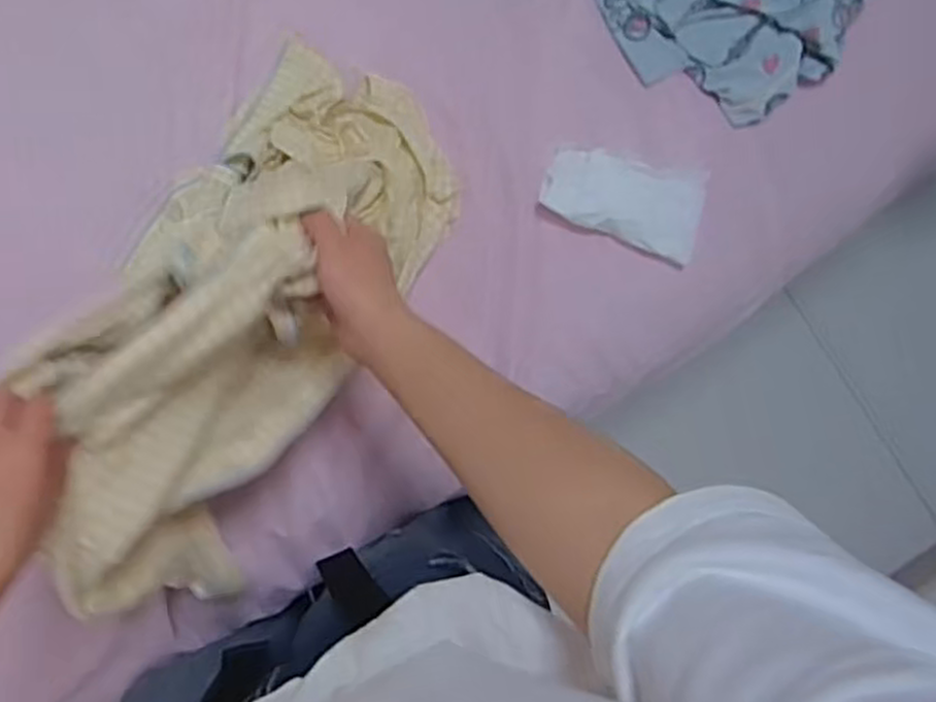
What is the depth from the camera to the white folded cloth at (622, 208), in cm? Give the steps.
Opposite edges: (548, 166), (700, 226)
Real span across the view ≈ 15.4 cm
Span in the image = sqrt((700 - 548)^2 + (226 - 166)^2) = 163 px
Focal length ≈ 800 px
Distance from the camera = focal length * real span / span in the image = 800 * 15.4 / 163 = 75.6 cm
